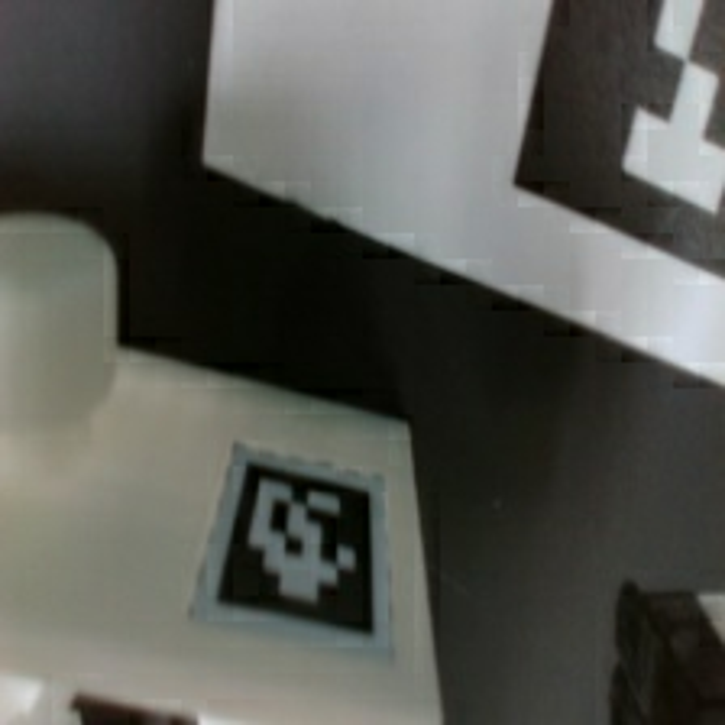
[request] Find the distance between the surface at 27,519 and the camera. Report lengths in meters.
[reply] I'd say 0.068 meters.
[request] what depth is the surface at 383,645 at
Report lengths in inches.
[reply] About 2.7 inches.
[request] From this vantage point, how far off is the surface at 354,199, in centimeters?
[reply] Its depth is about 9.1 centimeters.
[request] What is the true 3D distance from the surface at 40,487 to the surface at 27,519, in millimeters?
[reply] It's about 4 millimeters.
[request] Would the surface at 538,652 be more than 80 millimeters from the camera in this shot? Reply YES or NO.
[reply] YES.
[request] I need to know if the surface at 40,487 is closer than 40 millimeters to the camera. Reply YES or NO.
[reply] NO.
